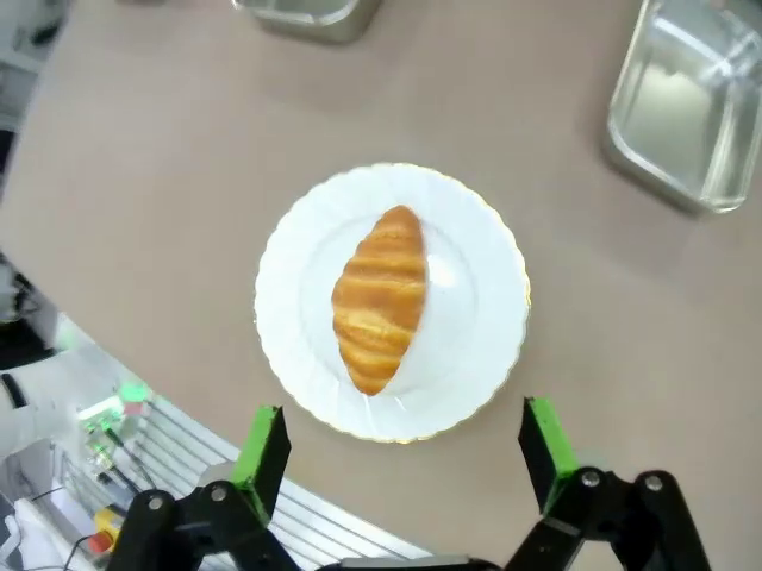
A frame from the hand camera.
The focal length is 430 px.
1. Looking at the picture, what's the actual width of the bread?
roughly 6.7 cm
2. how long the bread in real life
roughly 12.5 cm
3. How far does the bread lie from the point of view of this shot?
roughly 30.6 cm
